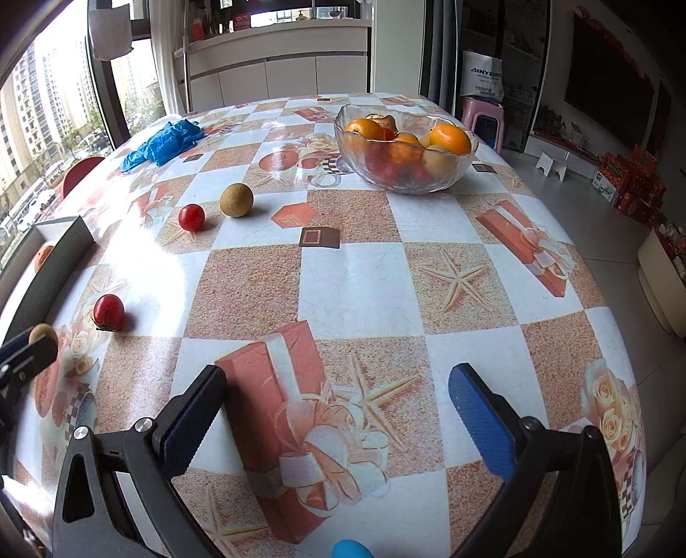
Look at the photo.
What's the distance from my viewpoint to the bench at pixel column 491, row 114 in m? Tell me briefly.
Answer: It's roughly 1.112 meters from the lens.
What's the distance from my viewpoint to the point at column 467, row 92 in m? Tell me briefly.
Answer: It's roughly 1.055 meters from the lens.
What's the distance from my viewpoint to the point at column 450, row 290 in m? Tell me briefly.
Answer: It's roughly 0.142 meters from the lens.
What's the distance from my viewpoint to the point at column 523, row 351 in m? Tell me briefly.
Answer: It's roughly 0.115 meters from the lens.
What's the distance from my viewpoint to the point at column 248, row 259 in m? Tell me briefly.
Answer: It's roughly 0.157 meters from the lens.
